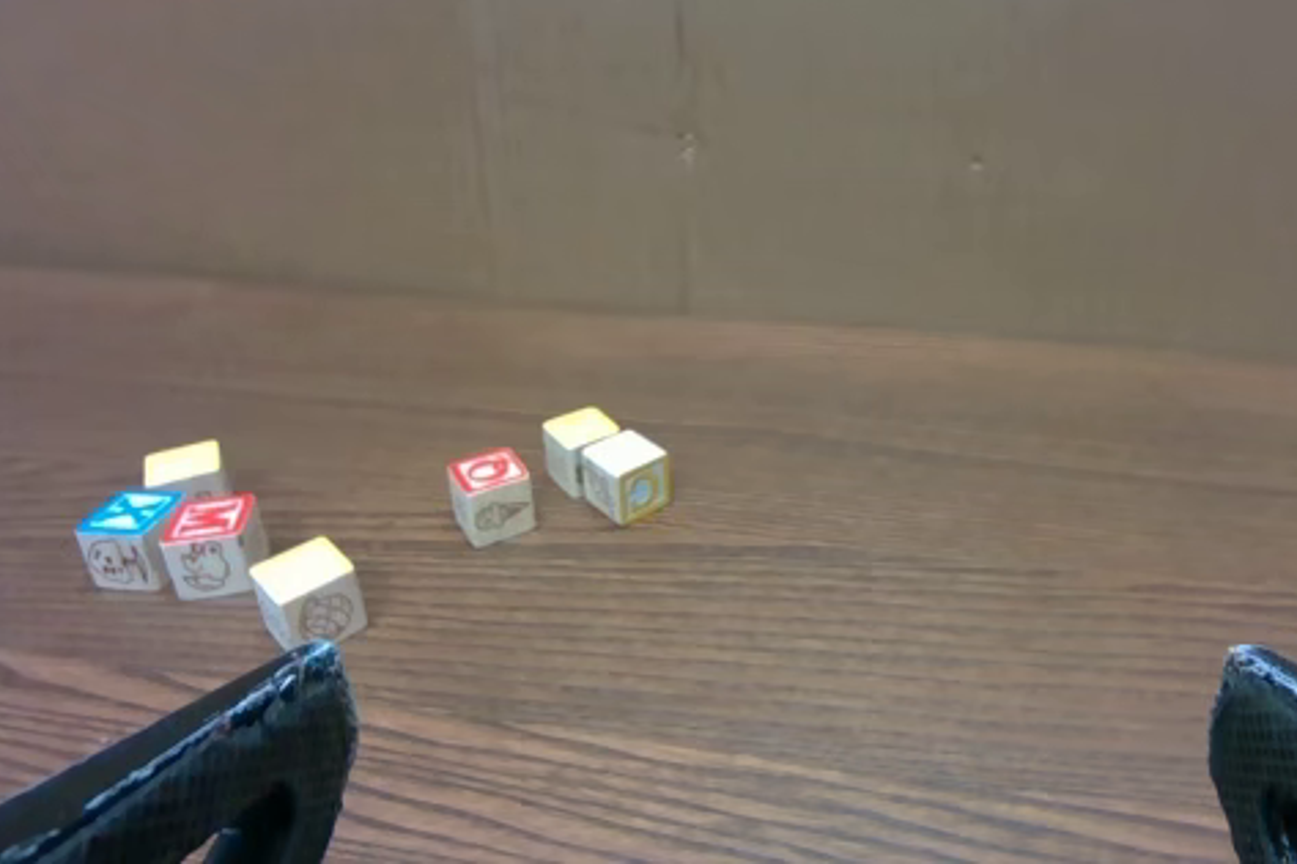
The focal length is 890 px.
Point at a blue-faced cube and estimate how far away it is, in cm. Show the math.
Position in the image: (122, 530)
Edges: (123, 589), (130, 491)
Apparent size = √((130 - 123)² + (589 - 491)²) = 98 px
Real size ≈ 4.2 cm
Distance from the camera = focal length · real size / apparent size = 890 · 4.2 / 98 = 38.1 cm
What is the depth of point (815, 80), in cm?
57.4
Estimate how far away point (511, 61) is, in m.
0.601
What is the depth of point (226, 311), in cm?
65.2
